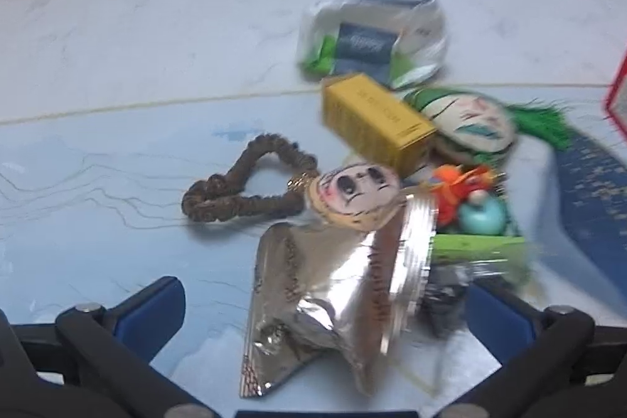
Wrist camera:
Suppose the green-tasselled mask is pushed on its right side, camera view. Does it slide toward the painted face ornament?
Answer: Yes
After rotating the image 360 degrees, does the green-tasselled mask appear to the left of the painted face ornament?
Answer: No
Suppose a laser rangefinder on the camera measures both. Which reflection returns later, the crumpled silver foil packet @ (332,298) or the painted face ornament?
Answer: The painted face ornament
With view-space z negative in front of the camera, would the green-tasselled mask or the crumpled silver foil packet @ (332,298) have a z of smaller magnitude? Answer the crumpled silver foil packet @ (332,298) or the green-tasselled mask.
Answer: The crumpled silver foil packet
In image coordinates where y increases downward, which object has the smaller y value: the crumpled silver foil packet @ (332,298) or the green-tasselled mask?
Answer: The green-tasselled mask
